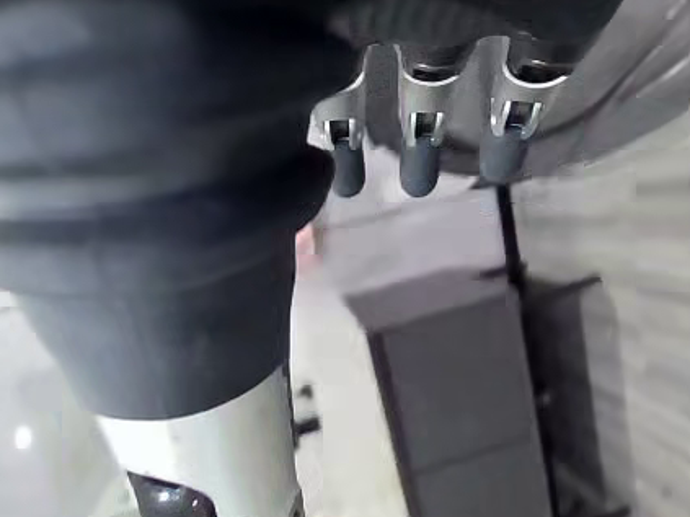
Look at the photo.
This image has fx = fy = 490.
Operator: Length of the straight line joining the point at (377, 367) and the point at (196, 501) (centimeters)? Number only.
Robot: 111.7
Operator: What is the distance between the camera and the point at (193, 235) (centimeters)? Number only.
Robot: 5.8
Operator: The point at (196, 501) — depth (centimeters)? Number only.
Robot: 7.5
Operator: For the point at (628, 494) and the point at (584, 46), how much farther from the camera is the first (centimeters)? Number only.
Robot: 95.7
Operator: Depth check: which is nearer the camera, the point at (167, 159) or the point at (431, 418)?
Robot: point at (167, 159)
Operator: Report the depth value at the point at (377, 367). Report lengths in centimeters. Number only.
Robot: 116.5
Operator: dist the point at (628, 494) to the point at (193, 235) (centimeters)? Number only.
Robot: 129.8
